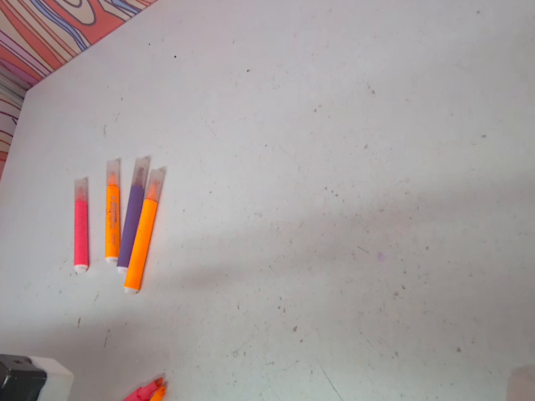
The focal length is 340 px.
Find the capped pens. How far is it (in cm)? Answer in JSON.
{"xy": [132, 224], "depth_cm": 38.9}
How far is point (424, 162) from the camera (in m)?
0.246
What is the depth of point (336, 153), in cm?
28.8
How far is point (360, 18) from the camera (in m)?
0.317
